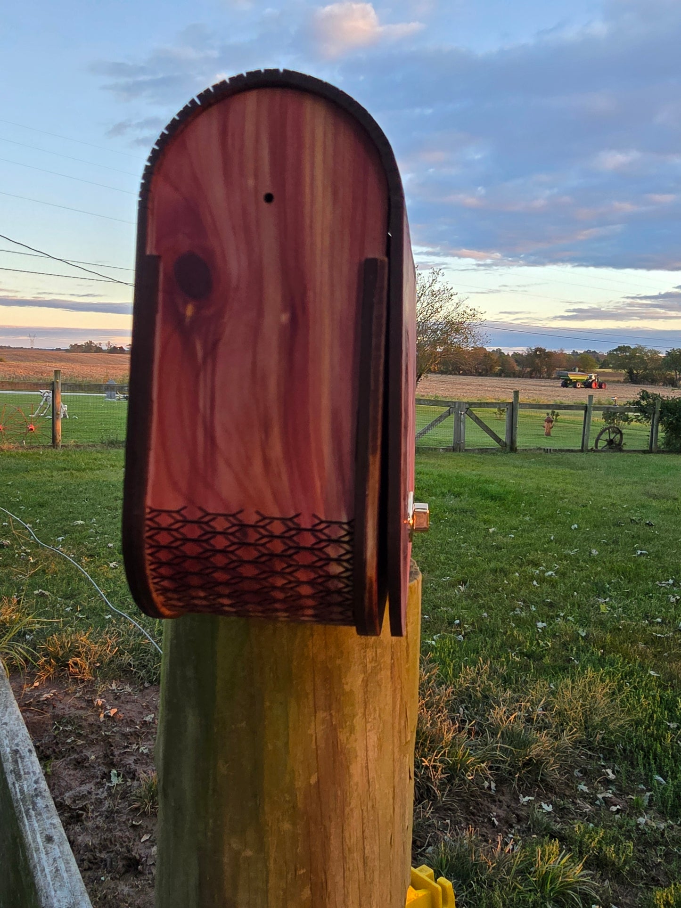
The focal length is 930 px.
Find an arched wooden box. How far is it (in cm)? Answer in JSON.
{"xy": [273, 360], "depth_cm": 47.9}
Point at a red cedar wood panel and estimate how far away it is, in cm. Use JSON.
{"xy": [178, 375], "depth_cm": 48.2}
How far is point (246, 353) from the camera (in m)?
0.48
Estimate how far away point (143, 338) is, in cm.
47.8
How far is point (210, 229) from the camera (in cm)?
47.7
